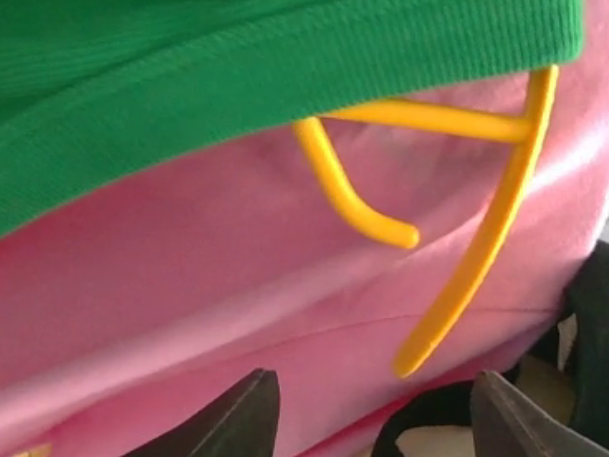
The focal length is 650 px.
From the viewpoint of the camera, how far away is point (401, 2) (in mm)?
140

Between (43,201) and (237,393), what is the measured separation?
69 millimetres

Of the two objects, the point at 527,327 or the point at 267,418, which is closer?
the point at 267,418

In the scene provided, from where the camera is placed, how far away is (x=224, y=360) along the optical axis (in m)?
0.194

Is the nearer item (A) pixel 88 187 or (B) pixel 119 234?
(A) pixel 88 187

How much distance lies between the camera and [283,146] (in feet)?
0.607

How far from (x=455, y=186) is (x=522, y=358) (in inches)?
2.50

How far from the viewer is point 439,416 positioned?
195mm

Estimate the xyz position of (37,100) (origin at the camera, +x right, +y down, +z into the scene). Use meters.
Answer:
(-0.056, -0.026, 0.146)

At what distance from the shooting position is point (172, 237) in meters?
0.191

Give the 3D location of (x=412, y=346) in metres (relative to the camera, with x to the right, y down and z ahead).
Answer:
(0.030, 0.033, 0.176)

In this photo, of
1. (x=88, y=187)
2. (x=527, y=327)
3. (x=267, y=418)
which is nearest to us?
(x=267, y=418)

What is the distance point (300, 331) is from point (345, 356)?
0.60 inches

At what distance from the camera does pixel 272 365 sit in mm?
192

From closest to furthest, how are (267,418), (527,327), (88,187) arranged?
1. (267,418)
2. (88,187)
3. (527,327)

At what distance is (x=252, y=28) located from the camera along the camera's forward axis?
14.1cm

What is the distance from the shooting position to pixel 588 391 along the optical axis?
0.163m

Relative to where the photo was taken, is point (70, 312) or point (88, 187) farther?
point (70, 312)

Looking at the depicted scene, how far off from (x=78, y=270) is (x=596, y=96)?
0.153m

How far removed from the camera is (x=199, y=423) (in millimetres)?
107

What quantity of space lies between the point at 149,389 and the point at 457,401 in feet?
0.311

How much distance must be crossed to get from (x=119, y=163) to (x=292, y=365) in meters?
0.076

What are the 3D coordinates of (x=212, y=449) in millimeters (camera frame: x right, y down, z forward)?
(-14, 33, 95)
